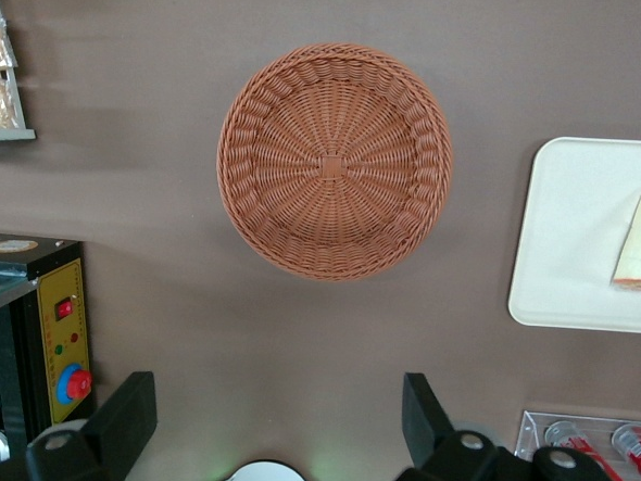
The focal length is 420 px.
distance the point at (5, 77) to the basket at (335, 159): 0.455 m.
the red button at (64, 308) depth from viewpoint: 0.589 m.
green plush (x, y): No green plush in view.
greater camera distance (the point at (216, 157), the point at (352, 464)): The point at (352, 464).
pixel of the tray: (572, 240)
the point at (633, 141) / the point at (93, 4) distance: 0.719 m.
